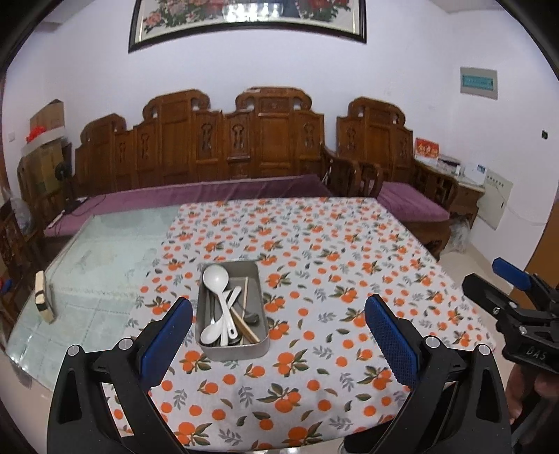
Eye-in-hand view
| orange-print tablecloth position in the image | (332, 286) |
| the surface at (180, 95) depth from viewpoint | 1134 mm. |
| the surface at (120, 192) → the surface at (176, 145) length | 571 mm. |
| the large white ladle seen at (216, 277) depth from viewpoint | 441 mm. |
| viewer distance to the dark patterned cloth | Dark patterned cloth not visible. |
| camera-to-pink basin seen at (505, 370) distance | No pink basin in view. |
